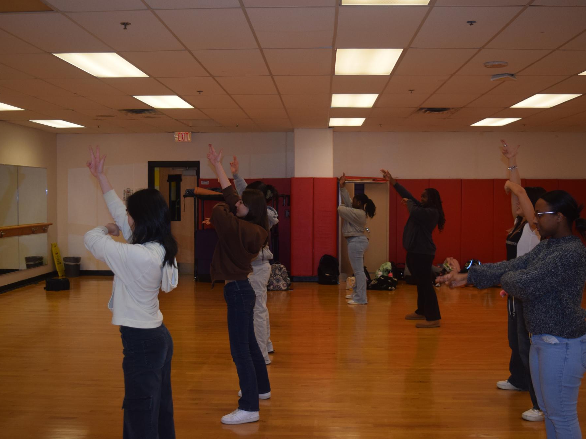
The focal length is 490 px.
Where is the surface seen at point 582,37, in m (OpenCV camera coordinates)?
(2.62, -1.65, 4.48)

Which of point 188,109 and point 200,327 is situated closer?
point 200,327

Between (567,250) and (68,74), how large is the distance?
18.2 ft

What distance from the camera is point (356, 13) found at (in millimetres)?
3913

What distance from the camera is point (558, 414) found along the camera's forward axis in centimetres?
238

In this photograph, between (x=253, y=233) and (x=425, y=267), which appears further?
(x=425, y=267)

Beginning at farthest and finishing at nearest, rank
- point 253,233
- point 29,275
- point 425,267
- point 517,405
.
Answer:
point 29,275 → point 425,267 → point 517,405 → point 253,233

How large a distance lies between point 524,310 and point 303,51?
3.35 m

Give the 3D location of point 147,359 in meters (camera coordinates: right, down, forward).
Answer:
(-0.73, 0.70, 2.44)

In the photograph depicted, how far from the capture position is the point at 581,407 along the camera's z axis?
3903 mm

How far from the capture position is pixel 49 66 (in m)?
5.41

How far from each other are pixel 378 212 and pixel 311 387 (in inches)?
271

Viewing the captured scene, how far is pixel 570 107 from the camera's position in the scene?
7.84m

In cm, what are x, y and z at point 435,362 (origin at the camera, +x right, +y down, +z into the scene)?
(144, 144, 499)

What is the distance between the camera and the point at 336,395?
13.3ft

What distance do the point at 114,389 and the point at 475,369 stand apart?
334cm

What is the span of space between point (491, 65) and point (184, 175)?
737 centimetres

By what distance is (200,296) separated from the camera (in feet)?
27.4

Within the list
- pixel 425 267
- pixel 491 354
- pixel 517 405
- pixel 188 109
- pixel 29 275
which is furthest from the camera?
pixel 29 275

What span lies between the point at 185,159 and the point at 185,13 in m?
7.10

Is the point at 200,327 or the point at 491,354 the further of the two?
the point at 200,327

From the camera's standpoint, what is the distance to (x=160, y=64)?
5.36m

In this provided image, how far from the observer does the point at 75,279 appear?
10294 mm
